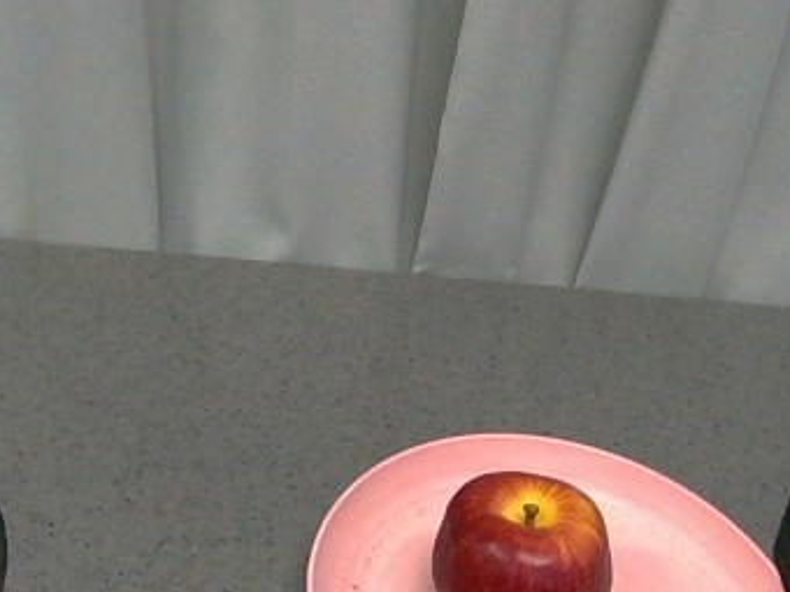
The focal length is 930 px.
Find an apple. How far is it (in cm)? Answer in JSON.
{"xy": [521, 556], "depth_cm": 37.7}
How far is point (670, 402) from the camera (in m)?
0.606
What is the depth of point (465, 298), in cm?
70.4
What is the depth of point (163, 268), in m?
0.724
